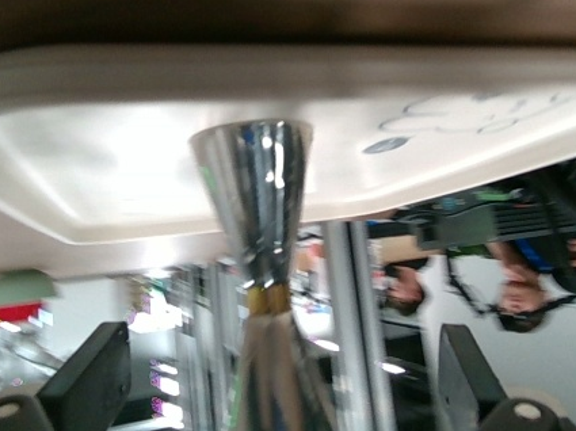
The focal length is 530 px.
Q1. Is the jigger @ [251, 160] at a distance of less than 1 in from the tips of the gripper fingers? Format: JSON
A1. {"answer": false}

